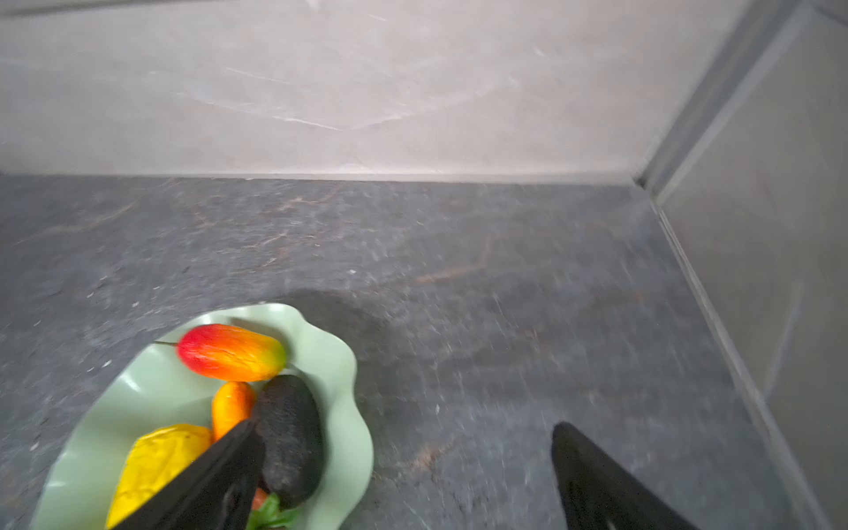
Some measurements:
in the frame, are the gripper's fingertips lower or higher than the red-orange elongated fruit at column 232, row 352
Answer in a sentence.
In the frame, the gripper's fingertips appear lower than the red-orange elongated fruit at column 232, row 352.
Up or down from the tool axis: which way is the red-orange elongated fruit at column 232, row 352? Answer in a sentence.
In gripper coordinates, pointing straight at the red-orange elongated fruit at column 232, row 352 requires the gripper to move down.
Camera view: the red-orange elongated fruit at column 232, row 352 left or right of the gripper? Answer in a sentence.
To line up with the red-orange elongated fruit at column 232, row 352, the gripper must shift left.
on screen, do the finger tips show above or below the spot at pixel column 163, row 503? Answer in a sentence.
The finger tips appear above the spot at pixel column 163, row 503 in the 2D image.
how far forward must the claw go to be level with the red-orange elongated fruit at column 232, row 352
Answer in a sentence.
Counting only the direction the gripper points, the red-orange elongated fruit at column 232, row 352 is ahead of the jaw tips by 4.8 in.
